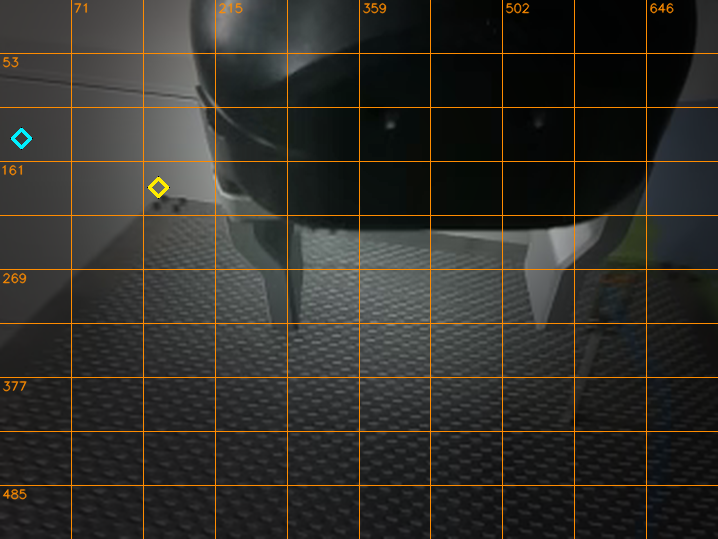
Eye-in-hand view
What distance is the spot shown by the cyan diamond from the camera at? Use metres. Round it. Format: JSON {"answer_m": 1.57}
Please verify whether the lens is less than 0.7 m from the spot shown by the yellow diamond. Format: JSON {"answer": false}
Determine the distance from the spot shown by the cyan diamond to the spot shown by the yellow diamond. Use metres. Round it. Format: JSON {"answer_m": 0.32}
